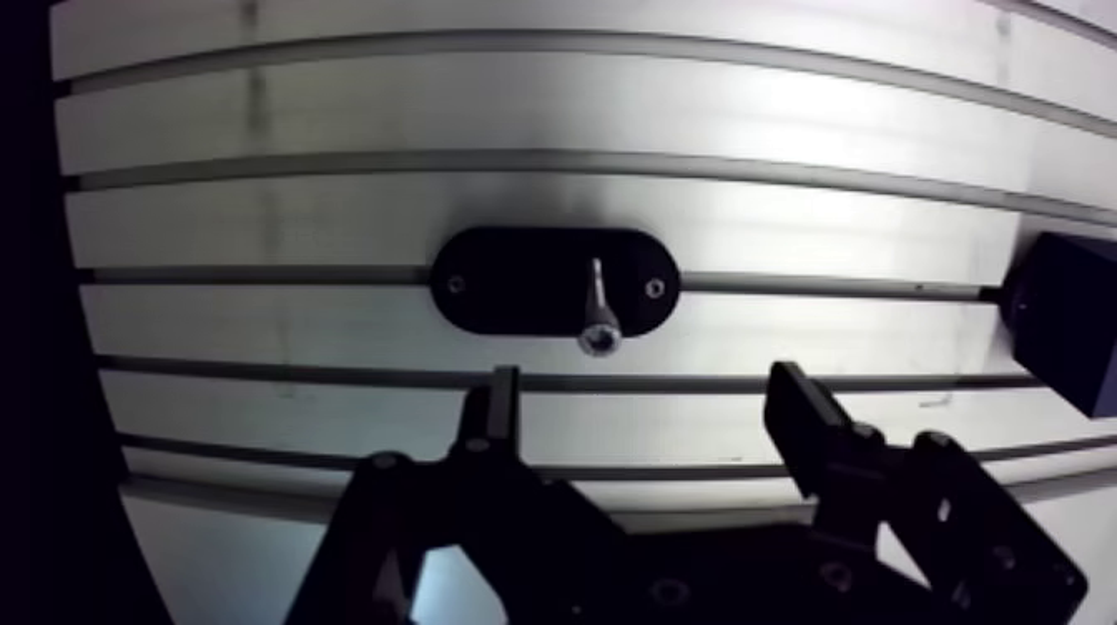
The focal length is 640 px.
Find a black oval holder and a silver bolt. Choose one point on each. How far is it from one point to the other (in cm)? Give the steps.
Black oval holder: pixel (554, 280), depth ≈ 25.7 cm
Silver bolt: pixel (595, 311), depth ≈ 22.7 cm
Difference across the image ≈ 1.9 cm
Depth difference = 25.7 - 22.7 = 3.0 cm
Distance = sqrt(difference across the image^2 + depth difference^2) = sqrt(1.9^2 + 3.0^2) = 3.6 cm
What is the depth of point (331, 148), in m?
0.254
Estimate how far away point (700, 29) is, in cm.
23.2
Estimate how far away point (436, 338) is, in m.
0.284
